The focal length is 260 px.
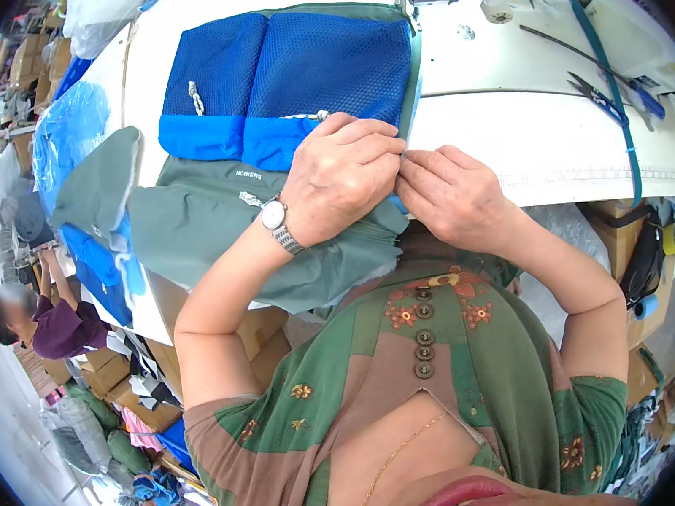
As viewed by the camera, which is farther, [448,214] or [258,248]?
[258,248]

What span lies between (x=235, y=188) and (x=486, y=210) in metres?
0.26

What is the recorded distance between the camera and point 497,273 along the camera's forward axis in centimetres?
36.2

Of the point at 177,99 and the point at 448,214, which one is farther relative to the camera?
the point at 177,99

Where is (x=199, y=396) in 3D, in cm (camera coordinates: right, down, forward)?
(-12.7, 13.5, 19.0)

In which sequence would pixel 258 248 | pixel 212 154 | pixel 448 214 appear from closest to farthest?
pixel 448 214 → pixel 258 248 → pixel 212 154

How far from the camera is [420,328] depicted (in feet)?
0.68

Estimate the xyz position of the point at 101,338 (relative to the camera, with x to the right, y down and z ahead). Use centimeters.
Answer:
(-100.1, 37.2, 71.8)

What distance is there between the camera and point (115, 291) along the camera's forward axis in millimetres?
395

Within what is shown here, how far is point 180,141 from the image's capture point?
0.25m

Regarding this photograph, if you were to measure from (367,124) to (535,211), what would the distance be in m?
0.53

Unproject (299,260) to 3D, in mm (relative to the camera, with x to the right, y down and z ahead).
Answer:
(-45, 9, 309)

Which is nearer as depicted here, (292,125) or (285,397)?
(285,397)

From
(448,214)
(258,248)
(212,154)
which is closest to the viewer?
(448,214)

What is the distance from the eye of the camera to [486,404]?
0.478ft

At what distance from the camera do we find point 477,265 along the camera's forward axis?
36.3 centimetres

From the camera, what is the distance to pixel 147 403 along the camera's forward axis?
663 mm

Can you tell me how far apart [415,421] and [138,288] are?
1.680 feet

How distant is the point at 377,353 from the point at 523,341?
5.00 inches

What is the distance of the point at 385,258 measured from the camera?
0.868ft

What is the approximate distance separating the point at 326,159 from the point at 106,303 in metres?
0.59

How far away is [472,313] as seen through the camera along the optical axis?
7.74 inches

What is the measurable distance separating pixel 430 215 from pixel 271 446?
0.729ft
